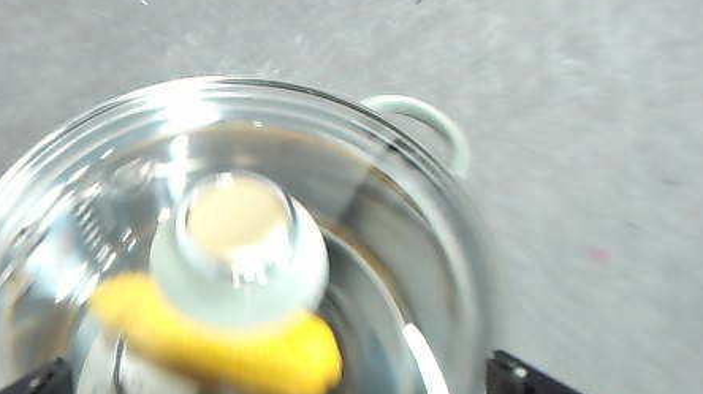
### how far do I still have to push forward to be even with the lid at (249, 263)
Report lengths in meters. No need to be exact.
The lid at (249, 263) is 0.14 meters ahead.

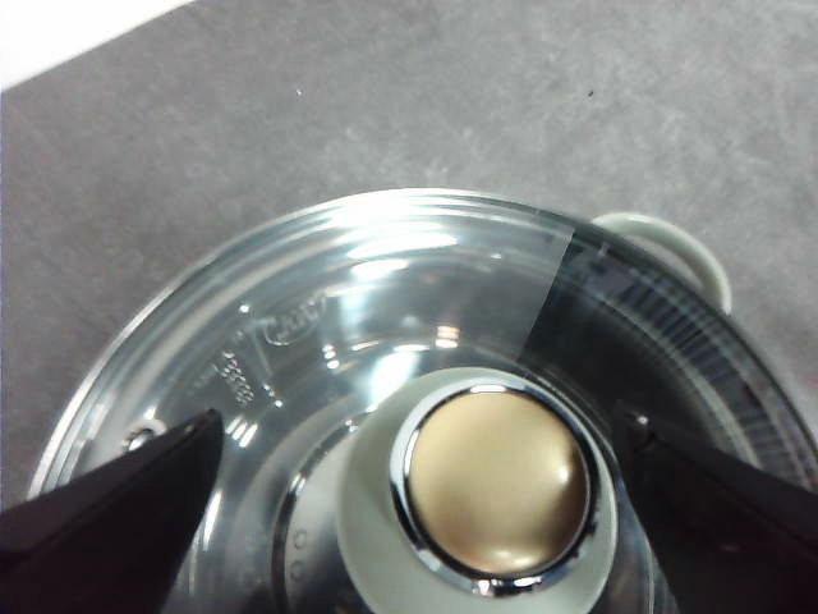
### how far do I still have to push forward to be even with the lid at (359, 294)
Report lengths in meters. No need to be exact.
The lid at (359, 294) is 0.10 meters ahead.

